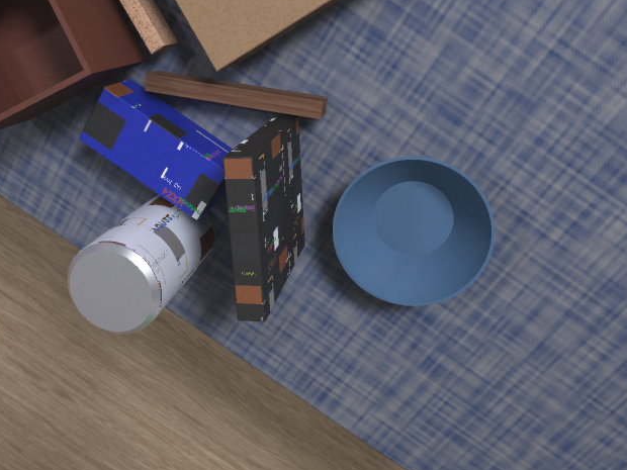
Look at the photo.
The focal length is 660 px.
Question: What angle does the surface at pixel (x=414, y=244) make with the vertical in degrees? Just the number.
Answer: 90

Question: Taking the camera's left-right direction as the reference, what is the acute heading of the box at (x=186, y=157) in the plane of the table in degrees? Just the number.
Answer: 34

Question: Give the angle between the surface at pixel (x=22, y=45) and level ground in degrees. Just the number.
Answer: 0

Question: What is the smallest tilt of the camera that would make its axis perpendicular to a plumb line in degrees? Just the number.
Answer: 68

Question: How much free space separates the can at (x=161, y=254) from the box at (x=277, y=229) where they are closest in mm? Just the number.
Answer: 56

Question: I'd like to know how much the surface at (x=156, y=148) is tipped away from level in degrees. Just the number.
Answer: 0

